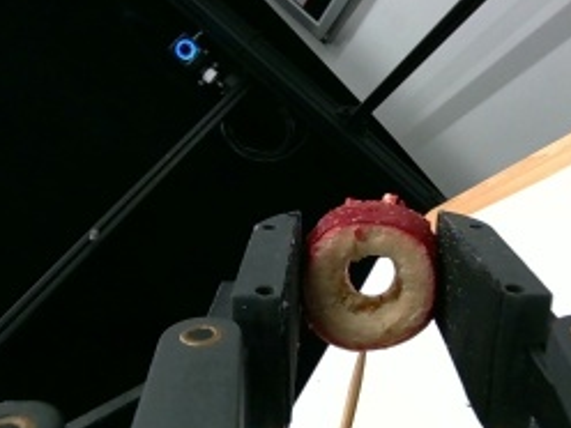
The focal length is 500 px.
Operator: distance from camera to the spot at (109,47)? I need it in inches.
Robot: 53 inches
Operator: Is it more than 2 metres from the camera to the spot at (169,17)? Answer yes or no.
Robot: no
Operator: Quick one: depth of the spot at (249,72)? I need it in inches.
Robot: 55 inches
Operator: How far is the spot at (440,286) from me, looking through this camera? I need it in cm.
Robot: 10 centimetres
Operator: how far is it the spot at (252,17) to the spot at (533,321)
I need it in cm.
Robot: 150 centimetres
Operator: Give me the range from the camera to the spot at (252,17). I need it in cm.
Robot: 145 centimetres
